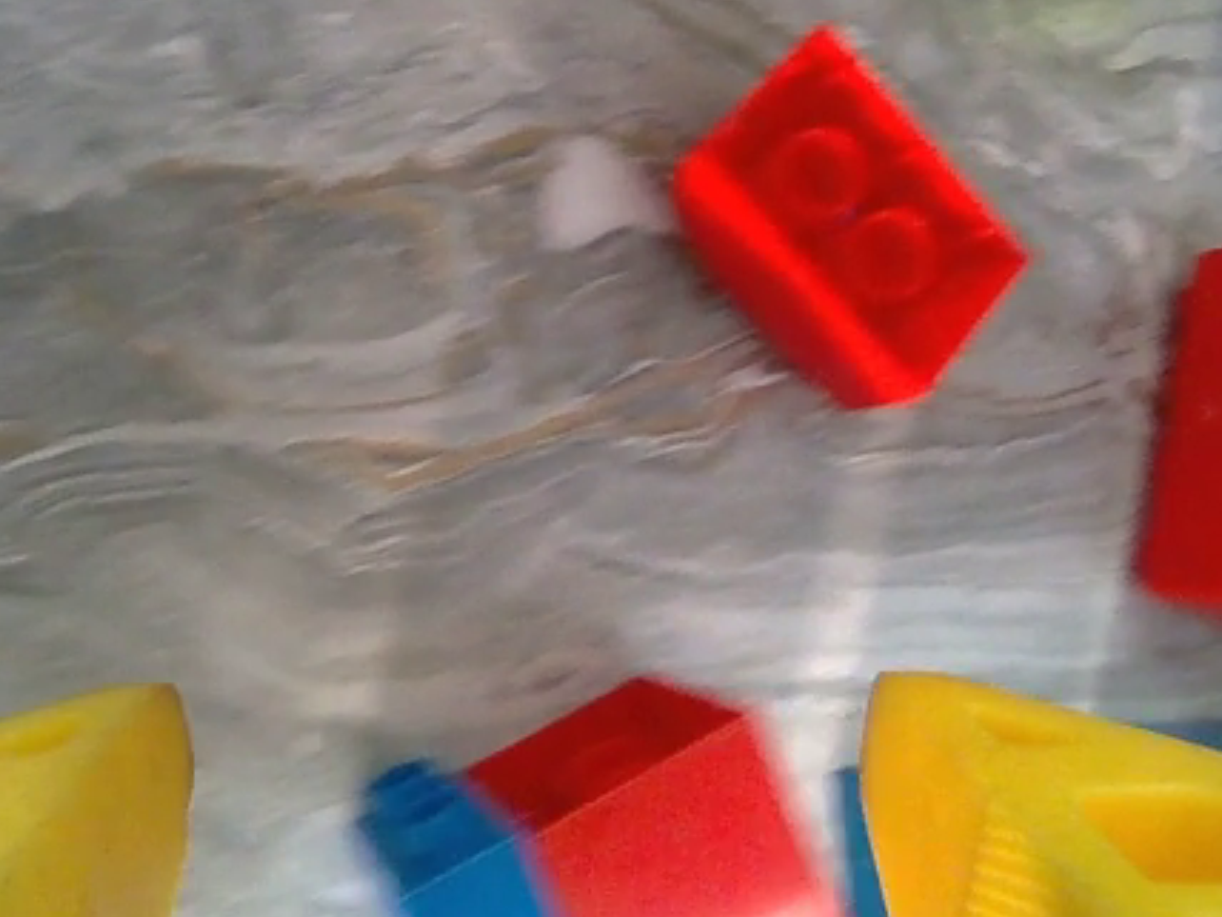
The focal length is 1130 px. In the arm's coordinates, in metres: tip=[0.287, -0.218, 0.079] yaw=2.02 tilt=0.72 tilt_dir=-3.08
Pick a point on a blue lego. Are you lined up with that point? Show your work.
Blue lego: at (469, 895)
Going straight down, the gripper lands at: (374, 671)
Gap right in the image ≈ 0.005 m
Gap up in the image ≈ -0.021 m
Image right, in the arm's axes = (cos(yaw), sin(yaw)) = (cos(2.02), sin(2.02)) = (-0.434, 0.901)
Image up, in the arm's axes = (-sin(yaw), cos(yaw)) = (-0.901, -0.434)
Move = gap right × image right + gap up × image up = 0.005 × (-0.434, 0.901) + (-0.021) × (-0.901, -0.434) = (0.017, 0.014) m
Target = tip + move = (0.287, -0.218) + (0.017, 0.014) = (0.304, -0.204) m
Length of the move = √(0.017² + 0.014²) = 0.022 m
Lined up (within 0.02 m)? 0.022 ≥ 0.02, so no
